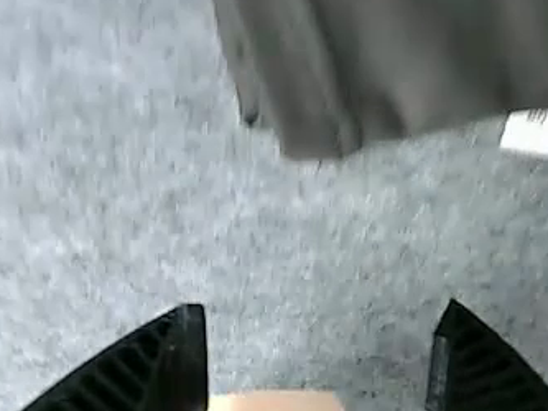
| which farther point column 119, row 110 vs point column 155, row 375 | Point column 119, row 110. |
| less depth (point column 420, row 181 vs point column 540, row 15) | Point column 540, row 15. |
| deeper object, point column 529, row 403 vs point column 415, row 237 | Point column 415, row 237. |
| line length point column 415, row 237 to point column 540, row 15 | 6.9 centimeters. |
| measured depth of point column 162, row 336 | 12.3 centimeters. |
